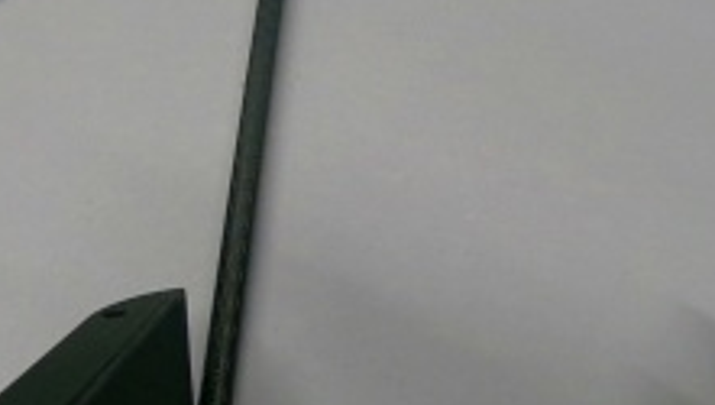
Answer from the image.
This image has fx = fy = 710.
**How far into the scene is pixel (286, 173), counting from the camera? Tell me briefly.**
132 millimeters.

**Find the depth of pixel (480, 286). Tell me briefly.**
Somewhere near 118 millimeters.

**Which would the camera see as farther away: pixel (700, 92) or pixel (622, 270)? Answer in a sentence.**
Pixel (700, 92) is further away.

